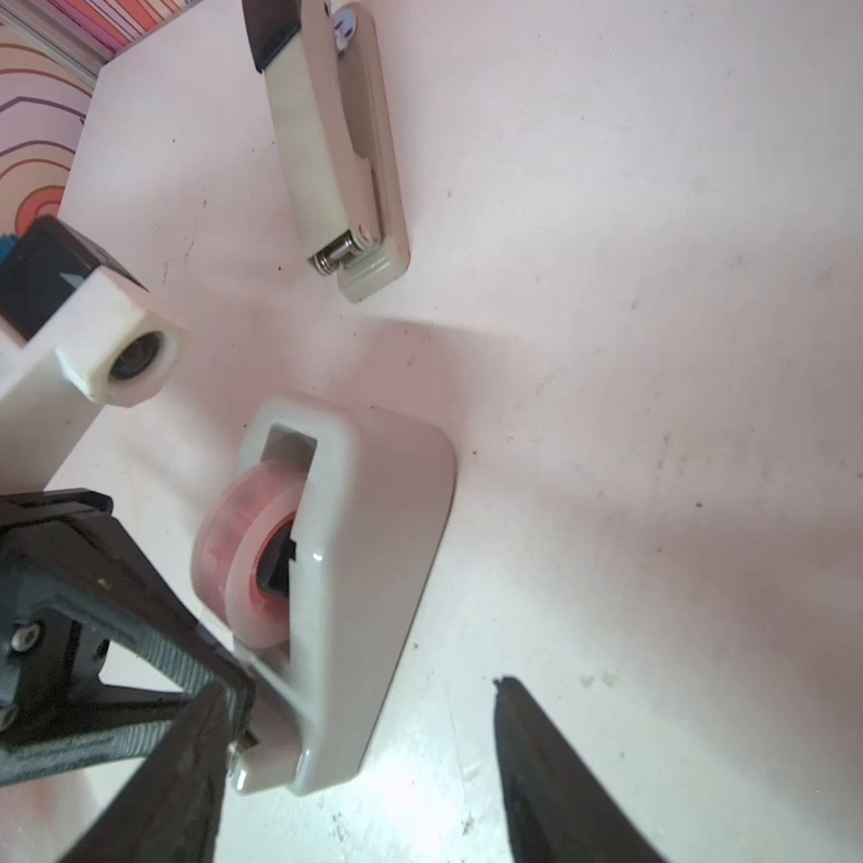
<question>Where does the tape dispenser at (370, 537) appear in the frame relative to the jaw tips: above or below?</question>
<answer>Above.</answer>
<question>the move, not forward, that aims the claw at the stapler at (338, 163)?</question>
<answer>0.013 meters to the left; 0.091 meters up.</answer>
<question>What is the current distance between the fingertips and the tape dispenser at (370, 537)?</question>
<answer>0.054 meters.</answer>
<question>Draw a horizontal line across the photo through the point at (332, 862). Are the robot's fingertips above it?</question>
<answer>Yes.</answer>
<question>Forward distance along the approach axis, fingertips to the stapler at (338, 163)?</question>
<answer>0.144 meters.</answer>
